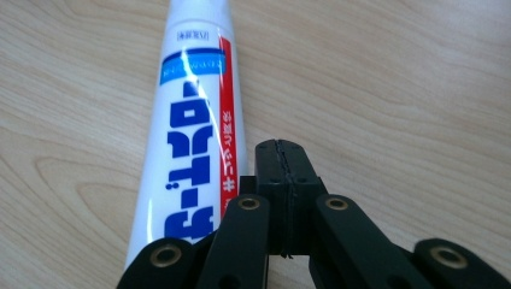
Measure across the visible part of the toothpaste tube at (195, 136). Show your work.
Real size ≈ 4.3 cm
Opposite edges: (151, 129), (244, 145)
Size in the image = √((244 - 151)² + (145 - 129)²) = 94 px
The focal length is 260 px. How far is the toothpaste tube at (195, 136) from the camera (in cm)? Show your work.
Depth = focal length × real size / size in the image = 260 × 4.3 / 94 = 11.9 cm
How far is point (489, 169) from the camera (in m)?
0.147
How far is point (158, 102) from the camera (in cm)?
12.0
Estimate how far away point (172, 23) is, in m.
0.132
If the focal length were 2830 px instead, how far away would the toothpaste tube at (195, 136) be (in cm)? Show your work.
Depth = focal length × real size / size in the image = 2830 × 4.3 / 94 = 129.5 cm
